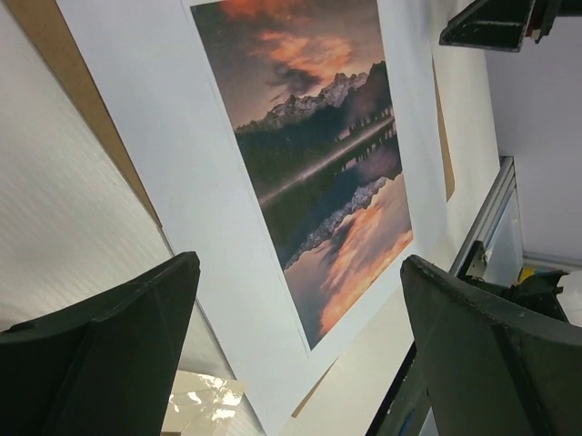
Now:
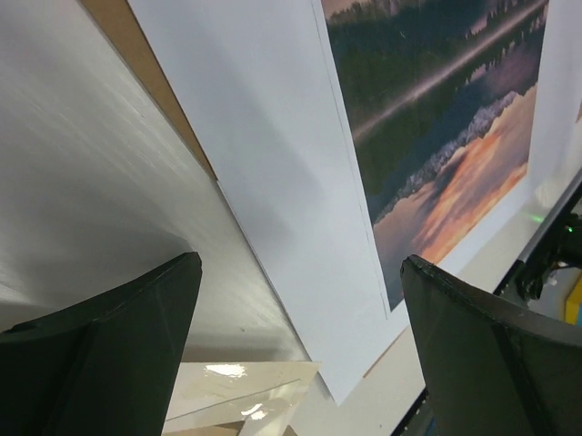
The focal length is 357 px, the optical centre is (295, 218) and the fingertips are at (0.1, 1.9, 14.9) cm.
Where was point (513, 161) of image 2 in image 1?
[398, 228]
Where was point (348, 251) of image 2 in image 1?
[265, 290]
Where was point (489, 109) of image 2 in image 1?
[366, 188]
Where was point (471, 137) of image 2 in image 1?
[355, 208]
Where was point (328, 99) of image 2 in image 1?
[239, 176]
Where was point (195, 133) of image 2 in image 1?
[146, 192]
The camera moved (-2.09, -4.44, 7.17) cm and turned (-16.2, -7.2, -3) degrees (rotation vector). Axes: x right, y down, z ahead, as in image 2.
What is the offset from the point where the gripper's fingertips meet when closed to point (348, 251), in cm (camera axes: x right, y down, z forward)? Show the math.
Match in image 1: (265, 290)
Lens distortion: small
Without the rotation = (265, 290) rotated by (16.2, 7.2, 3) degrees = (309, 187)
Parallax in y = 187 - 251 = -64 px
Pixels from centre = 187 - 218 = -31 px
Depth = (focal length * move down - pixels from centre * move ahead) / parallax = (357 * (-4.44) - (-31) * 7.17) / (-64) = (-1585.08 - (-222.27)) / (-64) = -1362.81 / (-64) = 21.3 cm
Right of the camera = (x - centre x) * depth / focal length = (348 - 295) * 21.3 / 357 = 3.2 cm
Down from the camera = (y - centre y) * depth / focal length = (251 - 218) * 21.3 / 357 = 2.0 cm
Offset = (right, down, depth) - fingertips = (3.2, 2.0, 21.3) - (0.1, 1.9, 14.9) = (3.1, 0.1, 6.4) cm
Would closing now pinch that exact spot? no
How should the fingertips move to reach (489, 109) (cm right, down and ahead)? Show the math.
Match in image 1: (366, 188)
Lens distortion: small
Without the rotation = (366, 188) rotated by (16.2, 7.2, 3) degrees = (425, 83)
Parallax in x = 425 - 489 = -64 px
Pixels from centre = 425 - 295 = 130 px
Depth = (focal length * move right - pixels from centre * move ahead) / parallax = (357 * (-2.09) - 130 * 7.17) / (-64) = (-746.13 - 932.1) / (-64) = -1678.23 / (-64) = 26.2 cm
Right of the camera ~ 14.4 cm
Down from the camera ~ -8.1 cm
Offset = (right, down, depth) - fingertips = (14.4, -8.1, 26.2) - (0.1, 1.9, 14.9) = (14.3, -10.0, 11.3) cm
Would closing now pinch that exact spot? no
